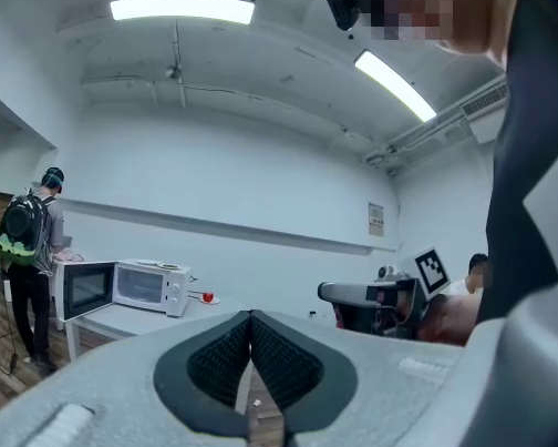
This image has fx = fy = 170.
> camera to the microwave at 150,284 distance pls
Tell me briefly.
The microwave at 150,284 lies at roughly 77.0 centimeters from the camera.
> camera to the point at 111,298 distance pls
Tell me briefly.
The point at 111,298 lies at roughly 60.0 centimeters from the camera.
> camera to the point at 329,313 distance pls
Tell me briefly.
The point at 329,313 lies at roughly 237.3 centimeters from the camera.
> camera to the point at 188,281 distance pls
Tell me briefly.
The point at 188,281 lies at roughly 92.5 centimeters from the camera.
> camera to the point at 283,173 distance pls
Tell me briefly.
The point at 283,173 lies at roughly 230.1 centimeters from the camera.
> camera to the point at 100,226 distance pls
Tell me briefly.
The point at 100,226 lies at roughly 143.2 centimeters from the camera.
